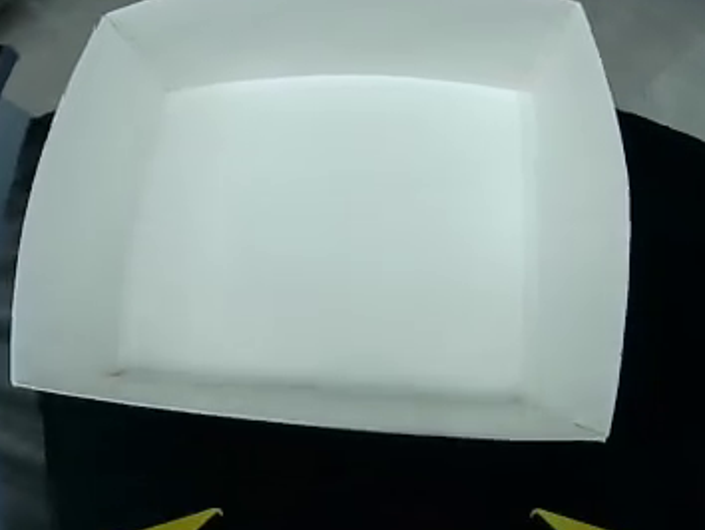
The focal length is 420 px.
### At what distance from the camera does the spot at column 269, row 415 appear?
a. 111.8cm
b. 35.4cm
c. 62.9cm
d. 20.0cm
d.

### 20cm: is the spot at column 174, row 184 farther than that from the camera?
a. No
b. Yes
b.

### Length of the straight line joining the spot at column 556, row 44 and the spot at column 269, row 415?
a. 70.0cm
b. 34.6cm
b.

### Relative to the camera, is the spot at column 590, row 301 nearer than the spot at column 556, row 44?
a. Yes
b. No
a.

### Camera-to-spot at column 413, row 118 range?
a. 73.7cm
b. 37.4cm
b.

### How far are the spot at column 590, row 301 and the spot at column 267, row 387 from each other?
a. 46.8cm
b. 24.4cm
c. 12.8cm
b.

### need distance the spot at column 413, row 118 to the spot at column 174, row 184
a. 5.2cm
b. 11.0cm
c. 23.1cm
c.

